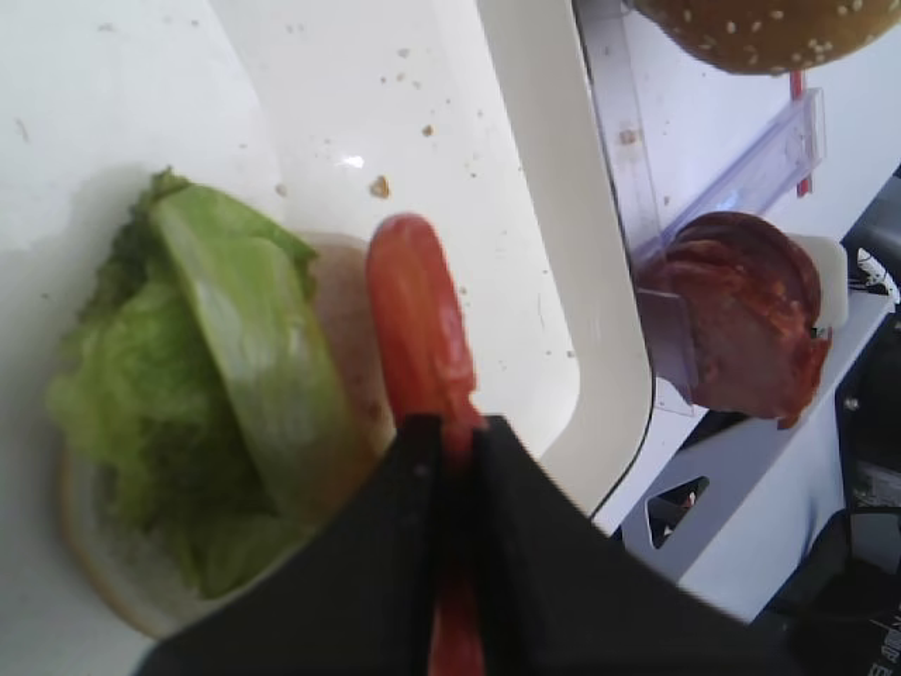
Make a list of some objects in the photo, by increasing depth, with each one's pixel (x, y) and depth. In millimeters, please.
- green lettuce leaf: [203, 378]; 124 mm
- sesame burger bun: [131, 571]; 129 mm
- white tray: [344, 116]; 162 mm
- sesame burger bun: [744, 37]; 173 mm
- clear plastic container: [789, 147]; 319 mm

